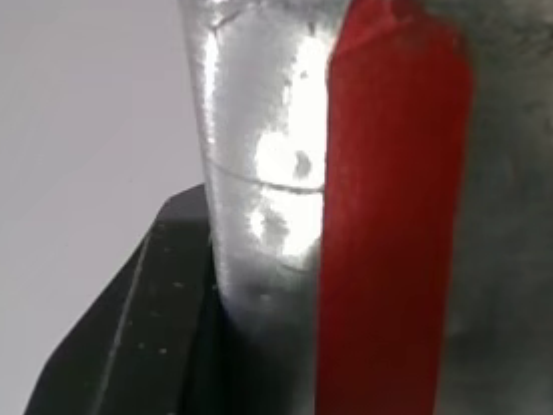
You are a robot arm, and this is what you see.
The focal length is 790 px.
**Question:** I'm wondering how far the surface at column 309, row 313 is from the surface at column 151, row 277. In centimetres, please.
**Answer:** 1.6 cm

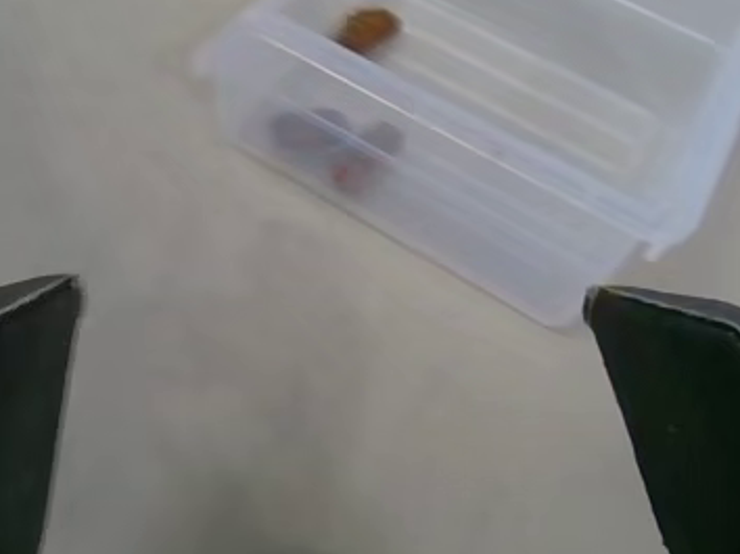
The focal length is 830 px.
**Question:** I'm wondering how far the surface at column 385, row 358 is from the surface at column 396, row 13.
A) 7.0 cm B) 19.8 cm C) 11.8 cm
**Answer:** C

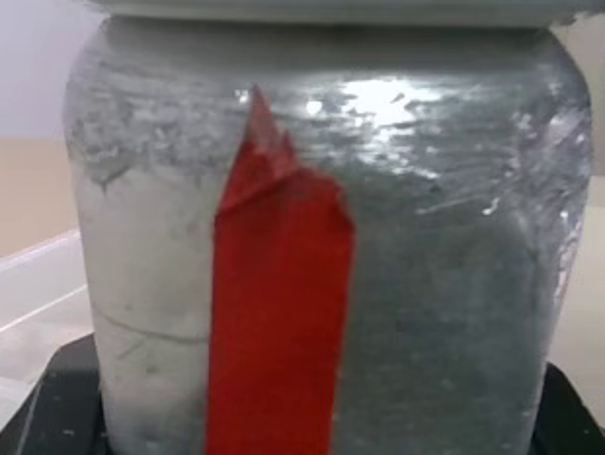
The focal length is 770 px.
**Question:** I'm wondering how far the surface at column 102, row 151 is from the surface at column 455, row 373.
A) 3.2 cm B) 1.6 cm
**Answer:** A

